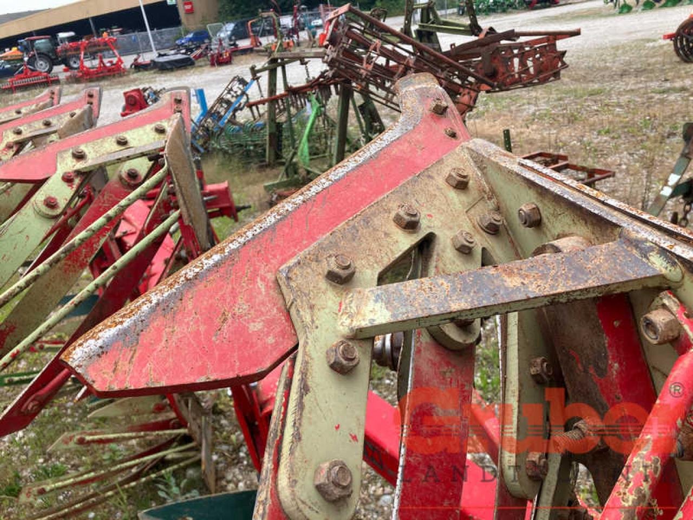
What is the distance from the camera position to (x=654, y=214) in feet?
12.3

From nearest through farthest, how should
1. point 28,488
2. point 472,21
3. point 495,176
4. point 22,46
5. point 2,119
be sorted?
point 495,176 < point 28,488 < point 2,119 < point 472,21 < point 22,46

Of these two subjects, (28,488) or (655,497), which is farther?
(28,488)

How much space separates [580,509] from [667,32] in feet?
51.2

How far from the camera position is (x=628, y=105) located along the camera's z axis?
8477mm

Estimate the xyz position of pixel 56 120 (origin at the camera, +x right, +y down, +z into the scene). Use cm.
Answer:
(-161, -78, 307)

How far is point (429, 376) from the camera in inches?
45.0

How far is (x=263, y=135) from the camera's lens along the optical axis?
8797 mm

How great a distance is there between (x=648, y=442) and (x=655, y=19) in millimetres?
18840

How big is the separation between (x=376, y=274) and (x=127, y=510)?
105 inches

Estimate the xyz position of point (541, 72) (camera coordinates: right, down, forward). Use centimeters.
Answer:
(227, -218, 644)

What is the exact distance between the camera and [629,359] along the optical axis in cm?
103

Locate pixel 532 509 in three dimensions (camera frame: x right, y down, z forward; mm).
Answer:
(438, 587, 1299)

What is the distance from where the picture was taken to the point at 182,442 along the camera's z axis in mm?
3373

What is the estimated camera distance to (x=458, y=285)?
946 mm

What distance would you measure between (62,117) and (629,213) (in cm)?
303

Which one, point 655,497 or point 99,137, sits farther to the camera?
point 99,137

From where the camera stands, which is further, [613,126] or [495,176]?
[613,126]

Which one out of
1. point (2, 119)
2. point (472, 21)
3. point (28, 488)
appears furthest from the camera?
point (472, 21)

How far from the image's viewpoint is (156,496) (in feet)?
10.2

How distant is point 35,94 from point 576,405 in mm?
22078

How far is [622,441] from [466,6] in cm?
734

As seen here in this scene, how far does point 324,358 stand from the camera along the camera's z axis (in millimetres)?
961
